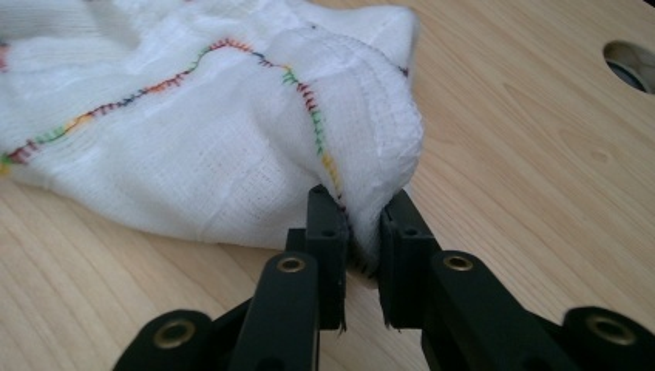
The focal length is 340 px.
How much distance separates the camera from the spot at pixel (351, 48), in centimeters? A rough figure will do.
Roughly 9 centimeters

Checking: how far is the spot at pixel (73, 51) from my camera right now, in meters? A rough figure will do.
Roughly 0.13 meters

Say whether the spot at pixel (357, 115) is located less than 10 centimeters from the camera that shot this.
Yes

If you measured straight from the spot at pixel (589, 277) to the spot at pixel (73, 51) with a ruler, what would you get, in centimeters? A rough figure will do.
Roughly 24 centimeters

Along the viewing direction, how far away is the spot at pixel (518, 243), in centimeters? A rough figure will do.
Roughly 15 centimeters

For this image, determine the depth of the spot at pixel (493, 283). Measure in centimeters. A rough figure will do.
Roughly 6 centimeters

